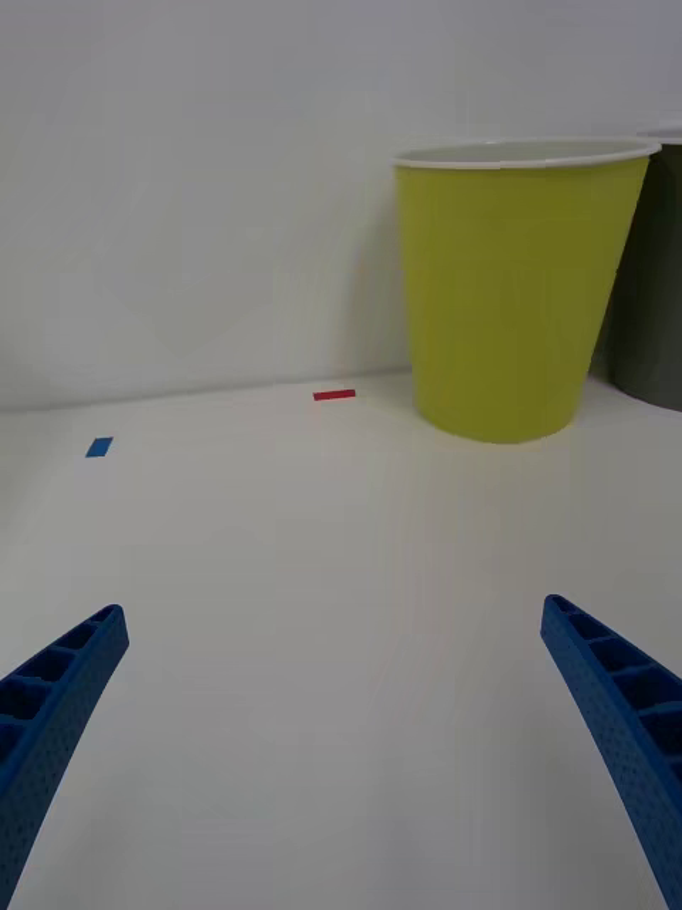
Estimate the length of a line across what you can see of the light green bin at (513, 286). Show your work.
Real size ≈ 28.3 cm
Opposite edges: (526, 142), (536, 439)
Size in the image = √((536 − 526)² + (439 − 142)²) = 297 px
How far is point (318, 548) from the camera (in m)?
0.397
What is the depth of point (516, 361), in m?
0.458
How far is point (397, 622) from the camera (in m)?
0.329
